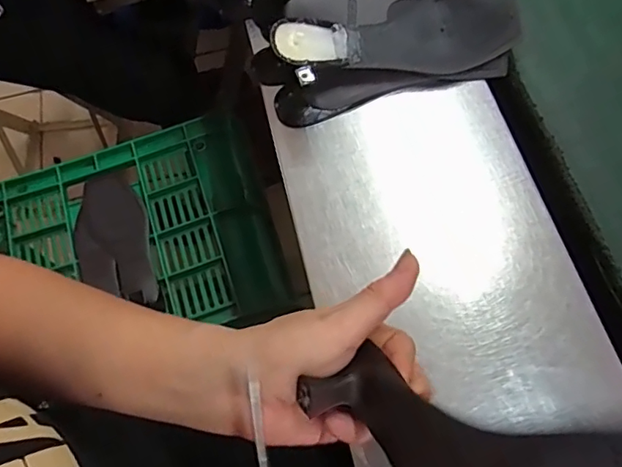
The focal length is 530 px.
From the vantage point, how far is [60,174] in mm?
725

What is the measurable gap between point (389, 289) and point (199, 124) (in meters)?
0.528

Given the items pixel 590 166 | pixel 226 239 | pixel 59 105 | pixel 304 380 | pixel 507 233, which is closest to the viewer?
pixel 304 380

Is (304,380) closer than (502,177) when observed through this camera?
Yes

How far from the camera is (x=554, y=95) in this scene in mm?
490

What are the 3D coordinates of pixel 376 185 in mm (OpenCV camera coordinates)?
(54, -40, 439)

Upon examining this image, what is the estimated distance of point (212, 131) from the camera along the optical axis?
0.739 meters

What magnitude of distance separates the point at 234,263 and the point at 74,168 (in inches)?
10.89

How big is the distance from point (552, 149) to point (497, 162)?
61mm

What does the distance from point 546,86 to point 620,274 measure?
185 millimetres

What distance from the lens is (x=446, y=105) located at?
46.5 centimetres

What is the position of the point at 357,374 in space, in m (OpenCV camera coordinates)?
(0.025, 0.075, 0.284)

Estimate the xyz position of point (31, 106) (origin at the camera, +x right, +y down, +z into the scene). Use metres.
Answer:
(-0.862, -0.390, 1.584)

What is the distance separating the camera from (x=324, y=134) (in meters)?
0.467

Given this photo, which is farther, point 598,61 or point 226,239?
point 226,239

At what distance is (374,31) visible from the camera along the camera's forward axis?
47.0cm

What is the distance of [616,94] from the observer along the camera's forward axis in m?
0.485

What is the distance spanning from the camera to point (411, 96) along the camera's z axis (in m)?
0.471

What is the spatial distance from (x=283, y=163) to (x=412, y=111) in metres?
0.121

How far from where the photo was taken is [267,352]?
0.274 m

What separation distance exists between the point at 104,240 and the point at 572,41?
1.916 ft

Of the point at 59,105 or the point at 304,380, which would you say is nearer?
the point at 304,380

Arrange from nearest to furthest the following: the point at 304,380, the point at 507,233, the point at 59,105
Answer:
the point at 304,380 → the point at 507,233 → the point at 59,105
